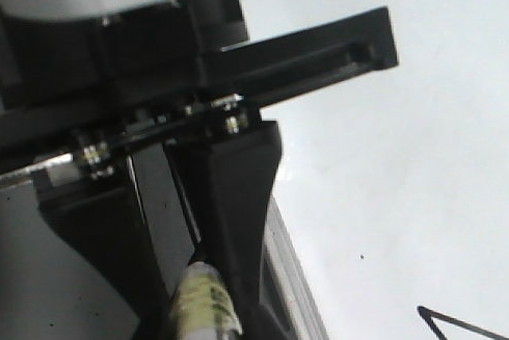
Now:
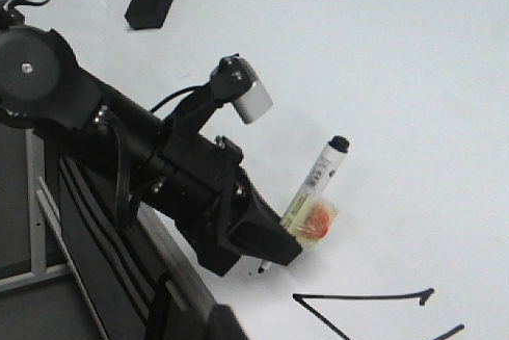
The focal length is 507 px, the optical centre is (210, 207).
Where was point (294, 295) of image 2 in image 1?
[420, 309]
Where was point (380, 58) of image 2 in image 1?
out of view
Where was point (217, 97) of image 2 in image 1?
moved
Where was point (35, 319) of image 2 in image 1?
hidden
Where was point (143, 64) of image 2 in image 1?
out of view
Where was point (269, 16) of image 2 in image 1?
out of view
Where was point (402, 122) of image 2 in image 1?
out of view
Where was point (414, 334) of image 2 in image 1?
out of view
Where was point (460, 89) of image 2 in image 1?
out of view
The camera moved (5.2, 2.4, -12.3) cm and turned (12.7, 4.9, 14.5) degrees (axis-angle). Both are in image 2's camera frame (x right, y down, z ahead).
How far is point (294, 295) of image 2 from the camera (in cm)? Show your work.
Match in image 1: (420, 309)
Lens distortion: small
Without the rotation = (420, 309) rotated by (-12.7, -4.9, -14.5) degrees = (415, 373)
Disparity in x = 415 - 294 = 121 px
Pixels from centre = 415 - 210 = 205 px
Depth = (focal length * move right - pixels from centre * move ahead) / disparity = (507 * 5.2 - 205 * (-12.3)) / 121 = (2636.4 - (-2521.5)) / 121 = 5157.9 / 121 = 42.6 cm
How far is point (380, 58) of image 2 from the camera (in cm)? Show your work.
Match in image 1: out of view, so can't triangulate
Depth ≈ 47.9 cm
